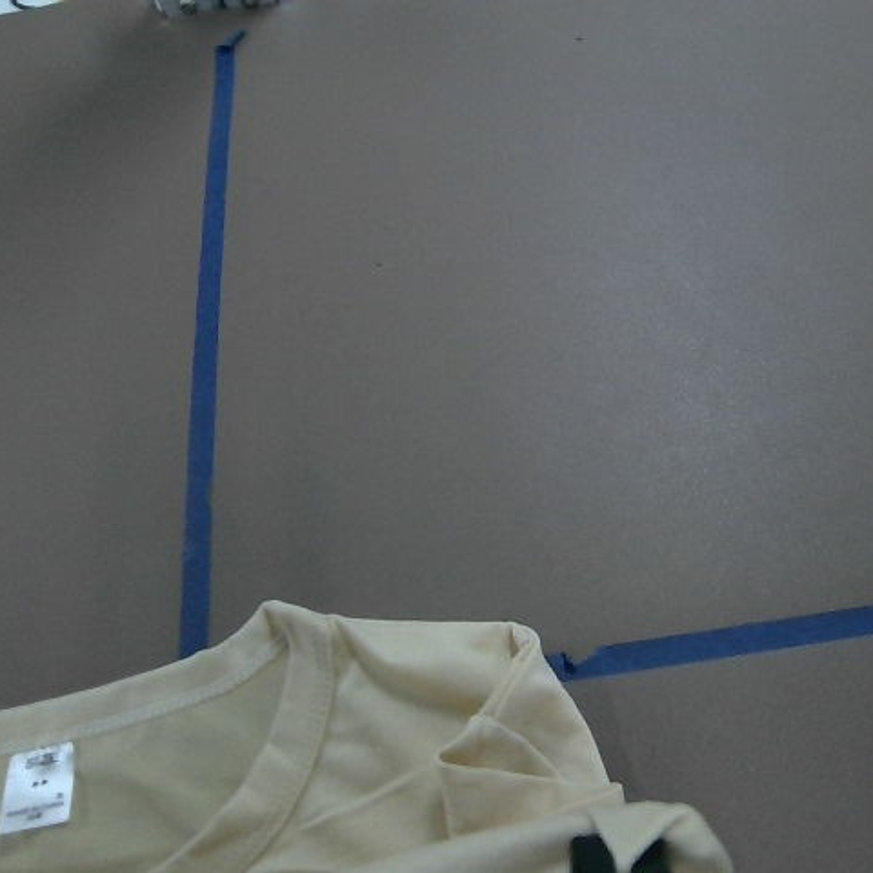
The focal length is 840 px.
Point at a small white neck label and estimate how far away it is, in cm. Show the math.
Pixel: (40, 777)
Edges: (35, 750), (35, 828)
Size in pixels = 828 - 750 = 78 px
True size ≈ 2.4 cm
Depth = focal length · true size / size in pixels = 840 · 2.4 / 78 = 25.8 cm
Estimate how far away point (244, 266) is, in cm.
37.4
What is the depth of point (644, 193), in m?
0.388
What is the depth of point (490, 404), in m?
0.335
